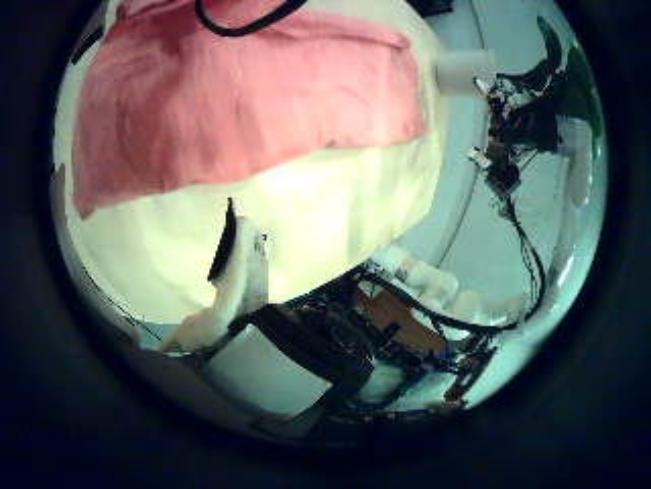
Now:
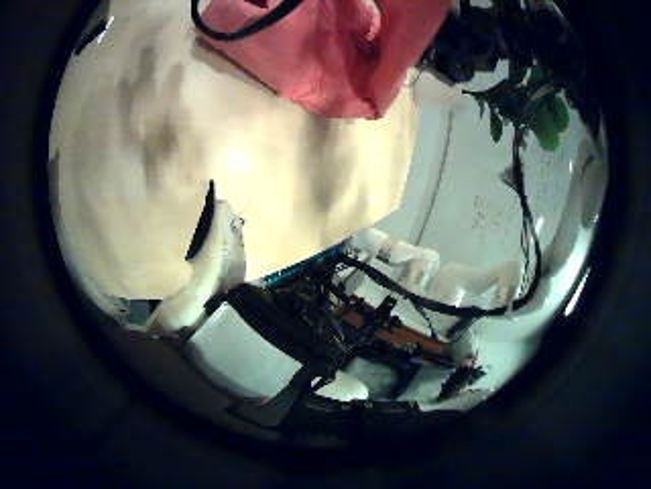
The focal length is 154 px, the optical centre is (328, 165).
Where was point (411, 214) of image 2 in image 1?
[447, 210]
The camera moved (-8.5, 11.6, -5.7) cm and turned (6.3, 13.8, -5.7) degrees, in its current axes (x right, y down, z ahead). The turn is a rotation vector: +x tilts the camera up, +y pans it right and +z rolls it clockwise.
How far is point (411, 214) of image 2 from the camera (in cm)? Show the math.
Same point in image 1: (447, 210)
Lens distortion: too large to triangulate
Estimated depth ≈ 113.5 cm
